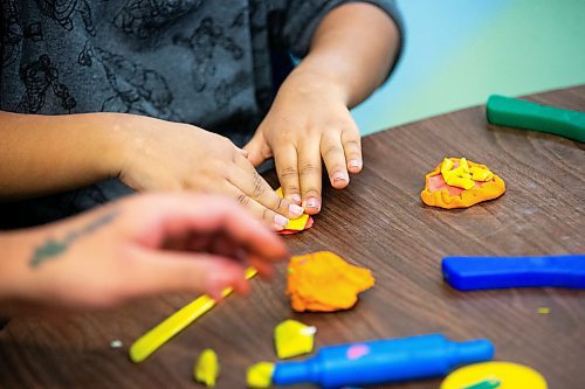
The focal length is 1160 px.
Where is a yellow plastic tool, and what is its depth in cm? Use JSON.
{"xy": [176, 324], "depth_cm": 85.3}
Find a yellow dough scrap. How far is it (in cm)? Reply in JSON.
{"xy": [293, 339], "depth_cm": 82.5}
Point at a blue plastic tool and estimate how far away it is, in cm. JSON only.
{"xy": [383, 362], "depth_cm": 78.8}
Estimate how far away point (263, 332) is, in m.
0.846
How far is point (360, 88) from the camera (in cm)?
121.3
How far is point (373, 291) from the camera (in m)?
0.878
